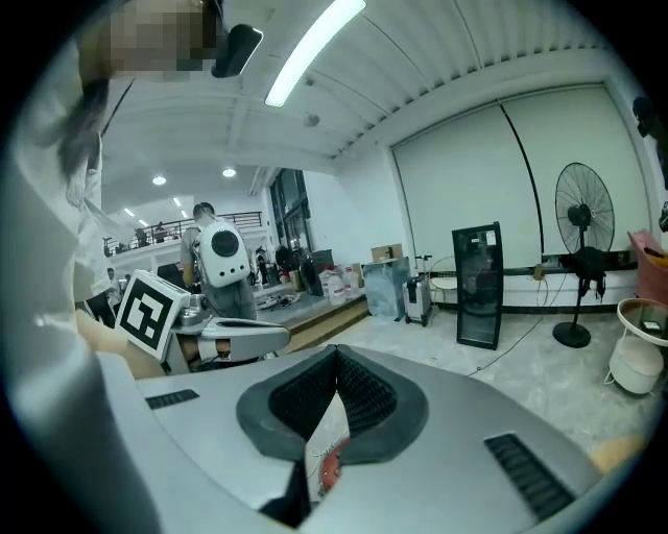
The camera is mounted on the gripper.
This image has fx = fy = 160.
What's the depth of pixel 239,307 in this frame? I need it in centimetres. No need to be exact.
Pixel 239,307 sits 122 centimetres from the camera.
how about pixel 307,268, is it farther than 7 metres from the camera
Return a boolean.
false
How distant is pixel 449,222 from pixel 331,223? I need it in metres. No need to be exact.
The vector from pixel 331,223 to pixel 449,222 has a length of 2.39 metres.
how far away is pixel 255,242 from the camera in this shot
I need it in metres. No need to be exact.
Pixel 255,242 sits 6.76 metres from the camera.
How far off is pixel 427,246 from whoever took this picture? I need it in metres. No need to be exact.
The range from the camera to pixel 427,246 is 2.25 metres.
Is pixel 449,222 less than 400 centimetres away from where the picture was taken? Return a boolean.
true
